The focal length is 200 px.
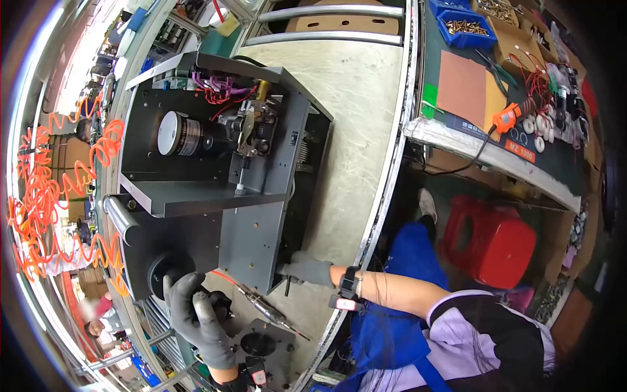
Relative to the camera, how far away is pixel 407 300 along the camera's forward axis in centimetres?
29.4

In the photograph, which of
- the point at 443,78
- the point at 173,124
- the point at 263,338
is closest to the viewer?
the point at 173,124

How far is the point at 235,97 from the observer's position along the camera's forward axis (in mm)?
348

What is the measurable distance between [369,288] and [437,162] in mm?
648

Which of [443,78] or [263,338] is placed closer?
[443,78]

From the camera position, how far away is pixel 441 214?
3.289 feet

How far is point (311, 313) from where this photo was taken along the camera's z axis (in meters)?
0.55

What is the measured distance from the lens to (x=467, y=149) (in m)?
0.36

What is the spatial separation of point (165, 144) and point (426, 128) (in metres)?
0.50

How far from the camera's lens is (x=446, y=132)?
0.38 metres

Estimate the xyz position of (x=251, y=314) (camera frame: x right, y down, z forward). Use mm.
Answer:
(-238, 512, 672)

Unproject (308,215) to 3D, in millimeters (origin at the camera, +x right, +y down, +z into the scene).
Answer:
(-4, 70, 511)

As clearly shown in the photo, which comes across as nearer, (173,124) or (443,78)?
(173,124)

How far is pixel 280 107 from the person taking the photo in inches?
13.91

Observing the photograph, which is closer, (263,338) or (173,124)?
(173,124)

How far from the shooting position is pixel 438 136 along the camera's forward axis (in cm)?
38.9

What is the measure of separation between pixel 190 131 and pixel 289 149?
176 millimetres

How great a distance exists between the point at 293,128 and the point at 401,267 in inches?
19.65

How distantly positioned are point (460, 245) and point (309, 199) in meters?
0.76

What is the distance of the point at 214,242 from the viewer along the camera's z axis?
0.40 m

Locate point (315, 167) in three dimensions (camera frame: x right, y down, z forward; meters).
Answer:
(0.013, -0.051, 0.505)

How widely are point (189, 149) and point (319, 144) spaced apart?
1.056 feet

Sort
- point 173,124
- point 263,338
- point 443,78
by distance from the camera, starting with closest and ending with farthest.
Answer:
point 173,124 → point 443,78 → point 263,338
